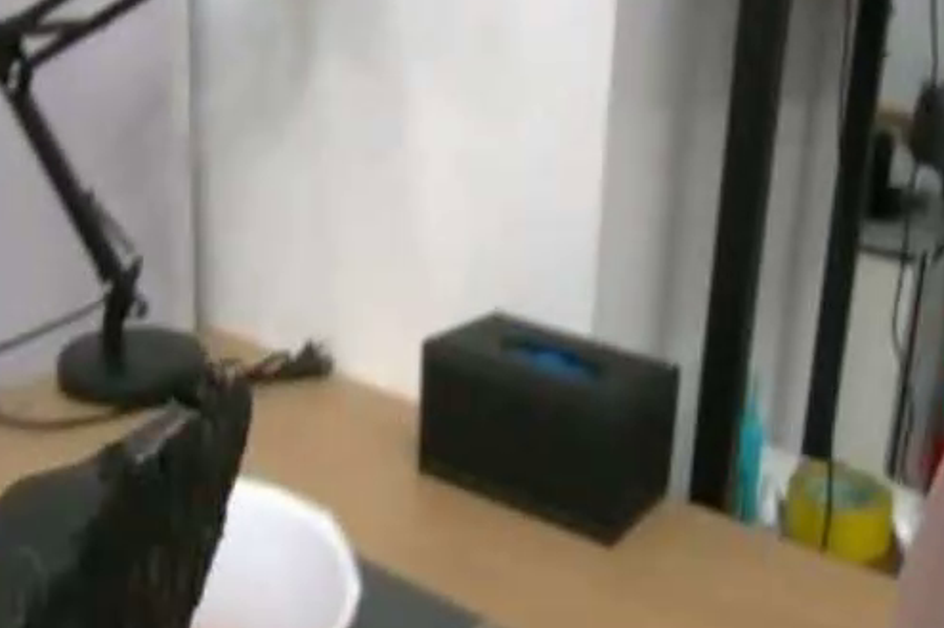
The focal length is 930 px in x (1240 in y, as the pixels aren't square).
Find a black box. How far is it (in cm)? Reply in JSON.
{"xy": [547, 420], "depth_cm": 77.4}
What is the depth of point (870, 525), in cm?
104.2
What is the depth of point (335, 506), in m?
0.779
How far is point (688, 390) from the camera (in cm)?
110.5
